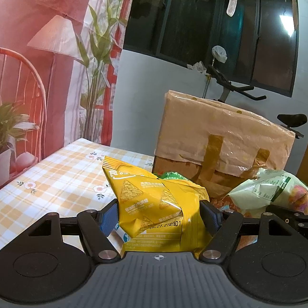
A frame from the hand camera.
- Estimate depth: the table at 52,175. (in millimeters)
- roughly 376 mm
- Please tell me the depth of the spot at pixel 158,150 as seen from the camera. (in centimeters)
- roughly 35.4 cm
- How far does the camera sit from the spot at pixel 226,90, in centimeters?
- roughly 132.6 cm
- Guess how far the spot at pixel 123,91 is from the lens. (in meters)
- roughly 1.205 m
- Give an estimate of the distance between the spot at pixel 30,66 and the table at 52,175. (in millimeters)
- roughly 288 mm
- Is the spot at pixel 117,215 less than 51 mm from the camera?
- no
